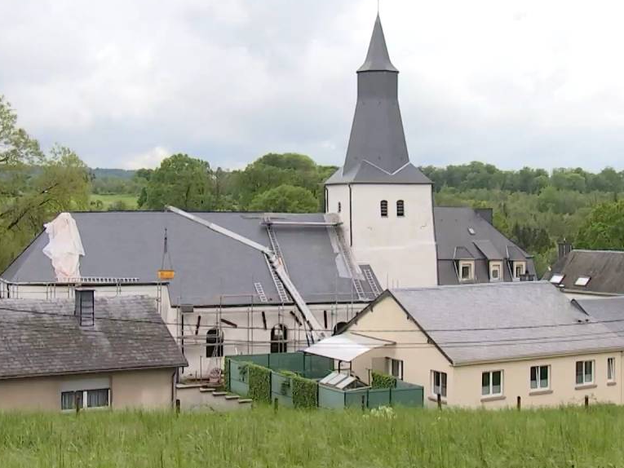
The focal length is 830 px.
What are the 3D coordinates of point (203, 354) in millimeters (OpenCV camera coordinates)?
(-4487, 4980, 34702)

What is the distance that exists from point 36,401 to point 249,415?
9.27 metres

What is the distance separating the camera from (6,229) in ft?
143

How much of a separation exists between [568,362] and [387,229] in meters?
14.4

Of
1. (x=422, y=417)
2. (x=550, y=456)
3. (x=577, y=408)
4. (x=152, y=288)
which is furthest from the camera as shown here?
(x=152, y=288)

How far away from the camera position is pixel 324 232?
41627mm

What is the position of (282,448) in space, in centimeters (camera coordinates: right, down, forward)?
(-34, 252, 984)

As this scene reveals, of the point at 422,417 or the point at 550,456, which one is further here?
the point at 422,417

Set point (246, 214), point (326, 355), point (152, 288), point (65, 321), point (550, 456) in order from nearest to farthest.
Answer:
point (550, 456)
point (65, 321)
point (326, 355)
point (152, 288)
point (246, 214)

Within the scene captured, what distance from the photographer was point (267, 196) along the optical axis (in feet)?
240

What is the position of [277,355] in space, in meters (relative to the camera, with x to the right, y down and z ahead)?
(-1.27, 4.49, 31.04)

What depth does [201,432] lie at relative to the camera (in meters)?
11.8

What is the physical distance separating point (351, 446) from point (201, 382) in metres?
22.7

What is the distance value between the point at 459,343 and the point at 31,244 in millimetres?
18418

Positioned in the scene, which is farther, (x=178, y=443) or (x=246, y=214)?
(x=246, y=214)

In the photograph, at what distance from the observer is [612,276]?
5106 centimetres

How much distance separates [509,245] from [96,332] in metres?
38.0

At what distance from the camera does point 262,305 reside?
35960 mm

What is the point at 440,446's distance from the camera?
9.49m

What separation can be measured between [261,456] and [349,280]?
30306 mm

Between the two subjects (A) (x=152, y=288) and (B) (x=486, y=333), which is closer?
(B) (x=486, y=333)

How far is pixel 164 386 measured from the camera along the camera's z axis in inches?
956

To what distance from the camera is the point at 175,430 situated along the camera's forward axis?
12555 mm
